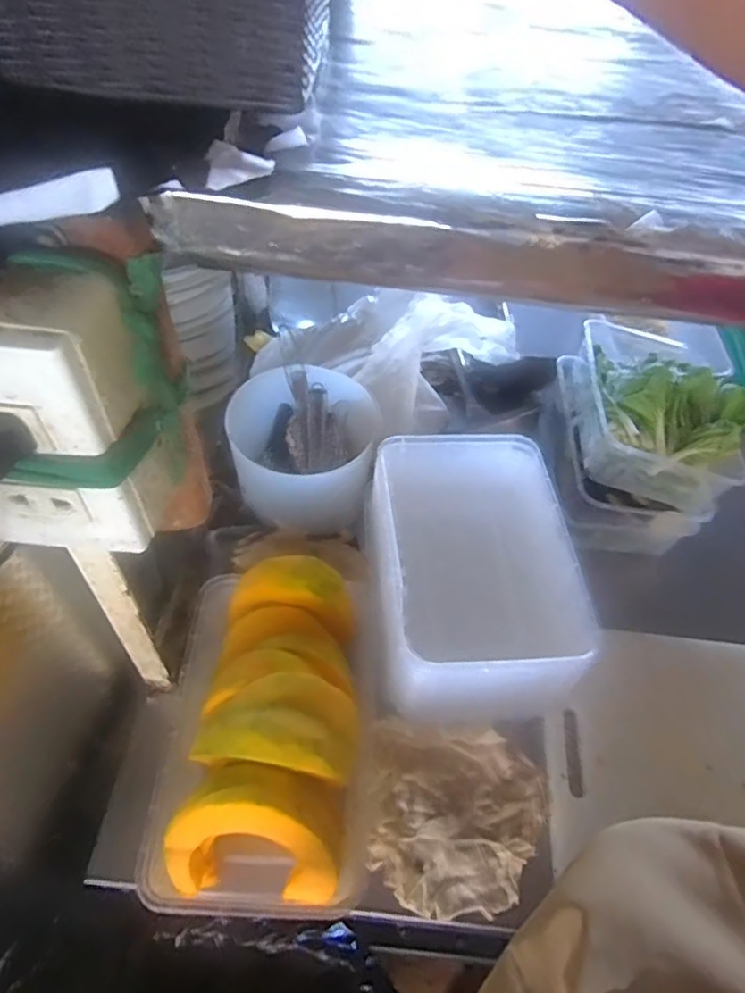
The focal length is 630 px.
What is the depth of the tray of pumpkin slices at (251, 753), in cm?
49.5
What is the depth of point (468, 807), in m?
0.504
